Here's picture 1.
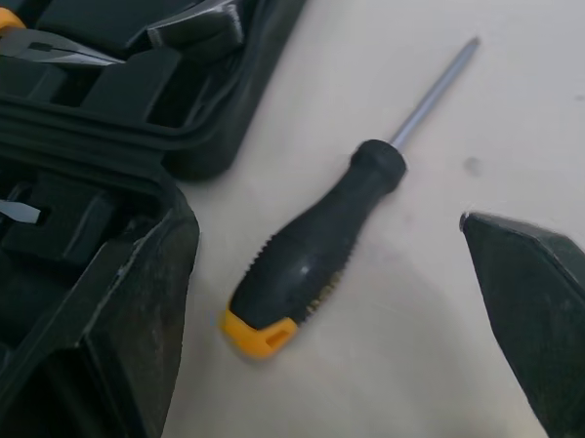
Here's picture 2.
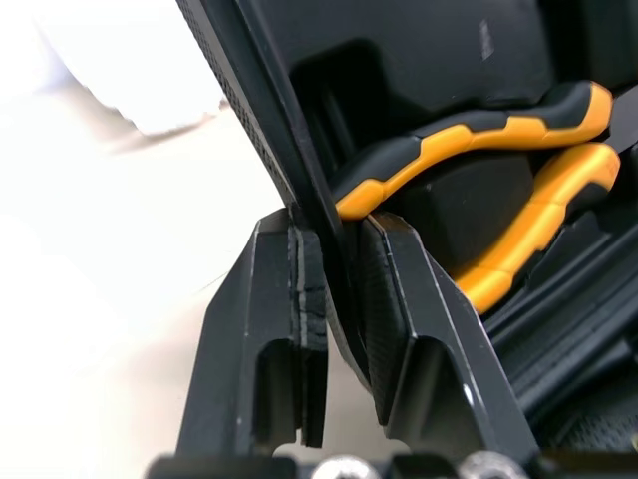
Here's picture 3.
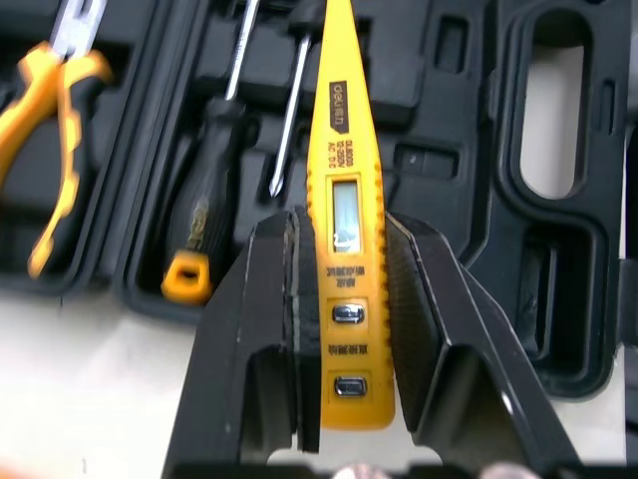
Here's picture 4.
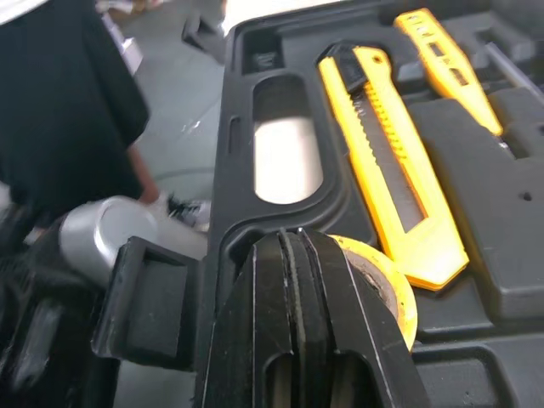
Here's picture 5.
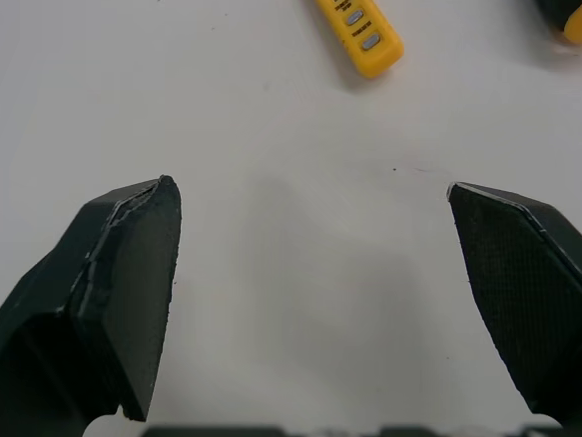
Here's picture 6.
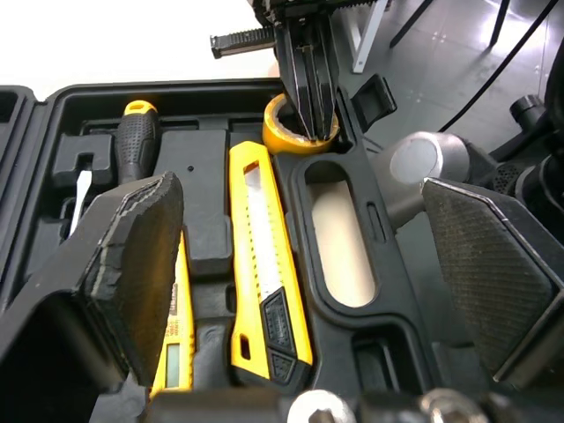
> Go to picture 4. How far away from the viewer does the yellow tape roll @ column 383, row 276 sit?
Approx. 9.4 centimeters.
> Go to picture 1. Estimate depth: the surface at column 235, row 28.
Approx. 16.7 centimeters.
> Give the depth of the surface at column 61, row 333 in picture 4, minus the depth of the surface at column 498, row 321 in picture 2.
12.4 centimeters.
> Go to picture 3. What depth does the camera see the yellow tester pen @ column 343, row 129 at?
Approx. 9.6 centimeters.
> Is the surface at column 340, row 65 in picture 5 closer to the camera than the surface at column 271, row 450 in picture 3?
No.
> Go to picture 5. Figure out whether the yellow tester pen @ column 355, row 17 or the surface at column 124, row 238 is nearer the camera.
The surface at column 124, row 238.
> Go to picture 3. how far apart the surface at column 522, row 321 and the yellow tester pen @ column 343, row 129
Approx. 11.9 centimeters.
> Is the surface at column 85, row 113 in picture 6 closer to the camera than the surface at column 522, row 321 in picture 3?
No.
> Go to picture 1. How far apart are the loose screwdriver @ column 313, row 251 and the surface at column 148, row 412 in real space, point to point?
Approx. 7.6 centimeters.
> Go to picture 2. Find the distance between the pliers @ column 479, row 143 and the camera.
Approx. 9.0 centimeters.
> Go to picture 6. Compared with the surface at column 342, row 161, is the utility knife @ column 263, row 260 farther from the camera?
No.
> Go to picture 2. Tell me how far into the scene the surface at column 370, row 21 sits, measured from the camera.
Approx. 8.0 centimeters.
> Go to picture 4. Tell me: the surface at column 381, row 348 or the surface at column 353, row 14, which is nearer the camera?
The surface at column 381, row 348.
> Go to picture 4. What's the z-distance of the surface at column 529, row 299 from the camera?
Approx. 8.8 centimeters.
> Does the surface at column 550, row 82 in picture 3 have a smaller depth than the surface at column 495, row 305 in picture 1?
No.
